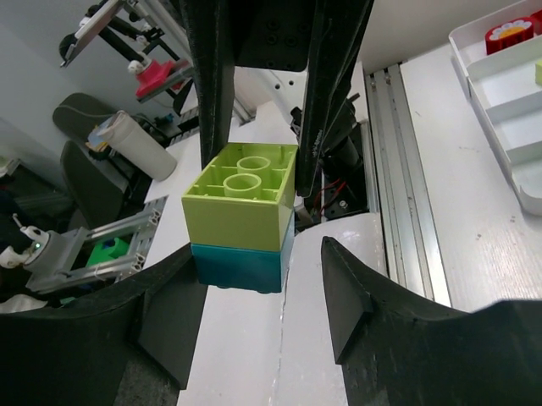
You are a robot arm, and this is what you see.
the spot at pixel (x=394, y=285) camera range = 9.0 cm
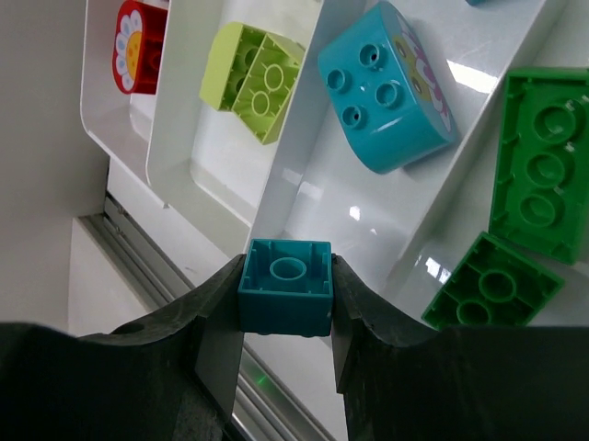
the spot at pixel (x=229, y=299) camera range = 10.7 cm
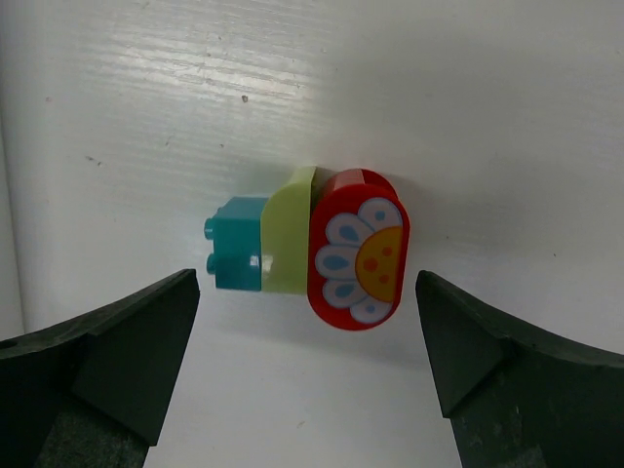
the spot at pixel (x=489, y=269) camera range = 18.4 cm
